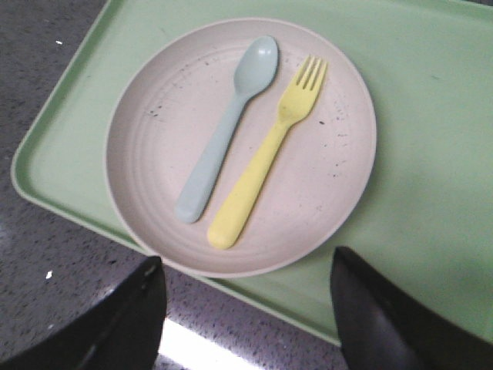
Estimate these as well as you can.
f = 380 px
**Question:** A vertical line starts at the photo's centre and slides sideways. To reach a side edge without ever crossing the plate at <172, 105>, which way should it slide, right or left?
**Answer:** Right.

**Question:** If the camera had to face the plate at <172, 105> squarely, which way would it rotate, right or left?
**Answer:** Left.

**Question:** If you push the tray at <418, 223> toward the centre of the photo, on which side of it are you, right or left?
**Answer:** Right.

